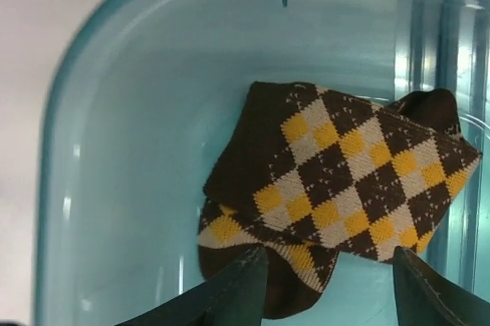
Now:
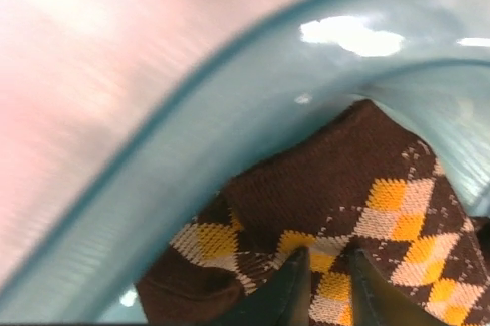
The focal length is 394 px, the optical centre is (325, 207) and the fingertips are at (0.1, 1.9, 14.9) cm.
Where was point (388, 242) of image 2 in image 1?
[320, 154]
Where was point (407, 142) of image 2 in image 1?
[286, 92]
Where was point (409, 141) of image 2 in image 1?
[287, 90]
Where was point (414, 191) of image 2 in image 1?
[310, 113]
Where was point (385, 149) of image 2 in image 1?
[273, 106]
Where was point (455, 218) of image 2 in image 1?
[360, 108]
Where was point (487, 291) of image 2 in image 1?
[438, 139]
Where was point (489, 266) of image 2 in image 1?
[421, 120]
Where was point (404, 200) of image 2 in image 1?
[307, 122]
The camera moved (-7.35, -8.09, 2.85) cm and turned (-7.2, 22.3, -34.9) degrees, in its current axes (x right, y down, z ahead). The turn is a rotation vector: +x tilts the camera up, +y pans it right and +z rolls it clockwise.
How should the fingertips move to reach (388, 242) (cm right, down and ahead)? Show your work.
Same point in image 1: (320, 154)
Lens distortion: small
With the camera's turn undone = (320, 154) rotated by (7.2, -22.3, 34.9) degrees = (217, 59)
Disparity in y = 59 - 242 = -183 px
Pixels from centre = 59 - 207 = -148 px
Depth = (focal length × move down - pixels from centre × move ahead) / disparity = (394 × (-8.09) - (-148) × 2.85) / (-183) = (-3187.46 - (-421.8)) / (-183) = -2765.66 / (-183) = 15.1 cm
Right of the camera = (x - centre x) × depth / focal length = (388 - 325) × 15.1 / 394 = 2.4 cm
Down from the camera = (y - centre y) × depth / focal length = (242 - 207) × 15.1 / 394 = 1.3 cm
From the fingertips = (right, down, depth) - fingertips = (2.4, 1.3, 15.1) - (0.1, 1.9, 14.9) = (2.3, -0.6, 0.2) cm
If I closed now, would that point be between the fingertips? maybe
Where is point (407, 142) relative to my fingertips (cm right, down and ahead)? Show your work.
Same point in image 1: (286, 92)
Lens distortion: small
With the camera's turn undone = (286, 92) rotated by (7.2, -22.3, 34.9) degrees = (225, -25)
Disparity in x = 225 - 407 = -182 px
Pixels from centre = 225 - 325 = -100 px
Depth = (focal length × move right - pixels from centre × move ahead) / disparity = (394 × (-7.35) - (-100) × 2.85) / (-182) = (-2895.9 - (-285)) / (-182) = -2610.9 / (-182) = 14.3 cm
Right of the camera = (x - centre x) × depth / focal length = (407 - 325) × 14.3 / 394 = 3.0 cm
Down from the camera = (y - centre y) × depth / focal length = (142 - 207) × 14.3 / 394 = -2.4 cm
From the fingertips = (right, down, depth) - fingertips = (3.0, -2.4, 14.3) - (0.1, 1.9, 14.9) = (2.9, -4.3, -0.6) cm
If I closed now, would that point be between the fingertips? no
